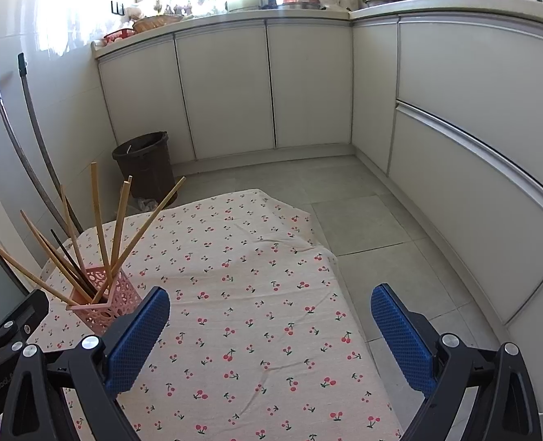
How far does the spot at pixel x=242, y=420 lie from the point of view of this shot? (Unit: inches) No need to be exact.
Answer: It's roughly 8 inches from the lens.
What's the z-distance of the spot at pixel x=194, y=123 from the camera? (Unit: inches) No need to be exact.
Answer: 43 inches from the camera.
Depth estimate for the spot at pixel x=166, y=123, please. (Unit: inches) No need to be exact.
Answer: I'd estimate 42 inches.
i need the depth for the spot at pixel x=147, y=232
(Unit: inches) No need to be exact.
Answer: I'd estimate 19 inches.
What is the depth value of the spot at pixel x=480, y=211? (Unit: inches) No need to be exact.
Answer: 19 inches from the camera.
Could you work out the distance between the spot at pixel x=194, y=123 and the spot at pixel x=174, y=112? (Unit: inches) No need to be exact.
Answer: Close to 4 inches.
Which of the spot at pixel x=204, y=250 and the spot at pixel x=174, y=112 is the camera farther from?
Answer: Looks like the spot at pixel x=174, y=112.
